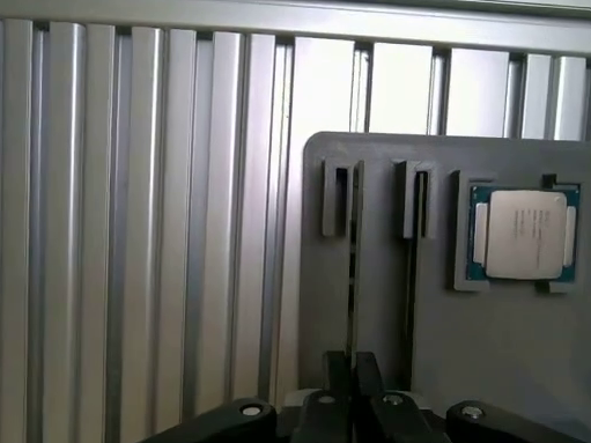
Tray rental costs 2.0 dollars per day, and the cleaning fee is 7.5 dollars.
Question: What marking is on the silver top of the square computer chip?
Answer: Small lines of printed text

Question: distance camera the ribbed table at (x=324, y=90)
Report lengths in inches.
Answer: Approx. 9.0 inches.

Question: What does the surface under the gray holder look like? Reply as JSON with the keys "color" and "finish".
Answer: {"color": "silver", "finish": "shiny"}

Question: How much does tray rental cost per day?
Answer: Tray rental costs 2.0 dollars per day.

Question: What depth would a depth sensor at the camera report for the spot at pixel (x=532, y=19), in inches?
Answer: Approx. 9.1 inches.

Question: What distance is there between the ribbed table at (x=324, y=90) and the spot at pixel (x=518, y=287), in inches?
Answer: Approx. 5.4 inches.

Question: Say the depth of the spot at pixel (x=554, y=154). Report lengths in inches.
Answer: Approx. 8.7 inches.

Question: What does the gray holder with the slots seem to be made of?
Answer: It seems to be made of plastic.

